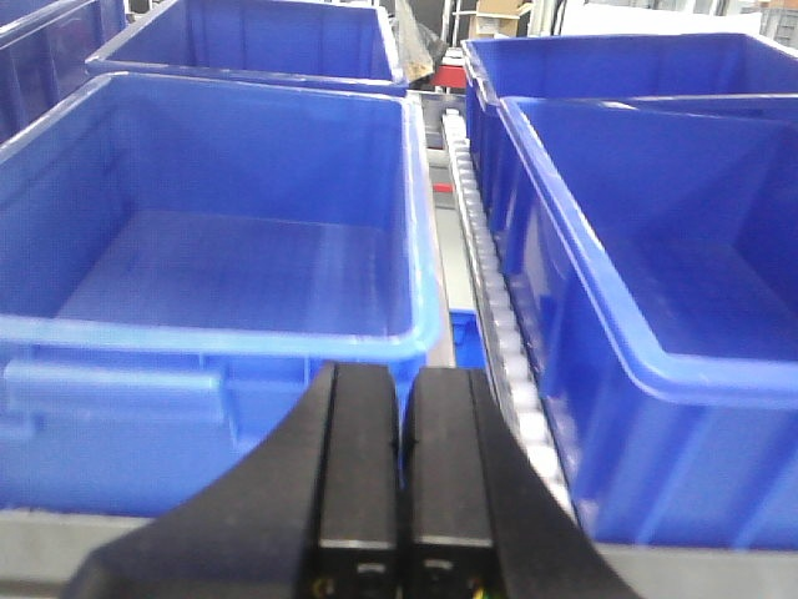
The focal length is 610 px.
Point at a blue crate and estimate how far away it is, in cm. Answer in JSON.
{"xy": [301, 44], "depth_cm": 110.2}
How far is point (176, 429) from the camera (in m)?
0.326
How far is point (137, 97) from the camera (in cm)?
64.3
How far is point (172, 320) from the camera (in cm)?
56.6
